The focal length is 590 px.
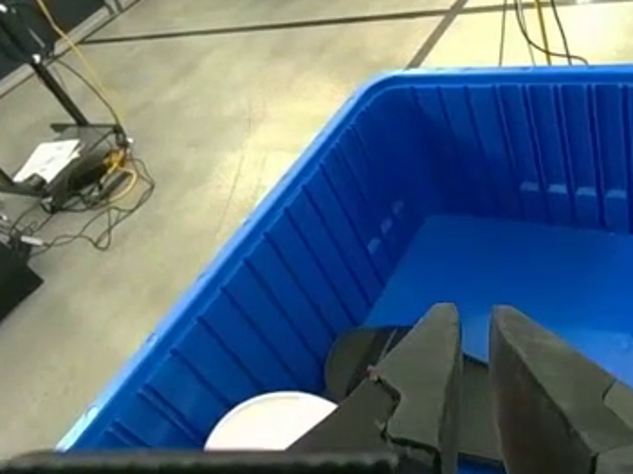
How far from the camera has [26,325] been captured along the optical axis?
259.3cm

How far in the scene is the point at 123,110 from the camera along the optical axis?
3875mm

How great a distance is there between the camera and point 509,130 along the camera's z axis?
0.593 m

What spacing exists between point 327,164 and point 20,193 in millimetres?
3133

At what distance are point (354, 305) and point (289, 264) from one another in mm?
111

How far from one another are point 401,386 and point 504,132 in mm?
575

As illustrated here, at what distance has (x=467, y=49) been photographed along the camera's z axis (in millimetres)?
2826

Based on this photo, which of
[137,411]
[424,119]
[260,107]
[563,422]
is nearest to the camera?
[563,422]

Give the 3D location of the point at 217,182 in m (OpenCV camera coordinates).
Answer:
(-0.442, -0.252, 2.821)

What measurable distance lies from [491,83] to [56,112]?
155.94 inches

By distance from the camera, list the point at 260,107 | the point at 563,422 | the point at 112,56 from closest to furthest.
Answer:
the point at 563,422, the point at 260,107, the point at 112,56

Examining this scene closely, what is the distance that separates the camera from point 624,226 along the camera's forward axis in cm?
58.3

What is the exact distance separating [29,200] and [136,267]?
116.2 cm

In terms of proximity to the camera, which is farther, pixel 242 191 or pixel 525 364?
pixel 242 191

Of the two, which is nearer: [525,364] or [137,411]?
[525,364]

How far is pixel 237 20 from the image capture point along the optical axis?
4329 mm

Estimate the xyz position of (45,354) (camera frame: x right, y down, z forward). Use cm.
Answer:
(-99.4, 43.8, 240.0)

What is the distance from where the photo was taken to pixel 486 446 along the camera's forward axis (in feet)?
1.425

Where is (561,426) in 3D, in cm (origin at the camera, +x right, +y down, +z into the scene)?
(2.7, 2.1, 6.1)

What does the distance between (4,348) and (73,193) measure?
3.215 ft

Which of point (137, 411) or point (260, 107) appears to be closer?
point (137, 411)

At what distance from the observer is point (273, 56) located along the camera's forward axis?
364.8 cm

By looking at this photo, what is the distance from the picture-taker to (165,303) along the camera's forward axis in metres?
2.343
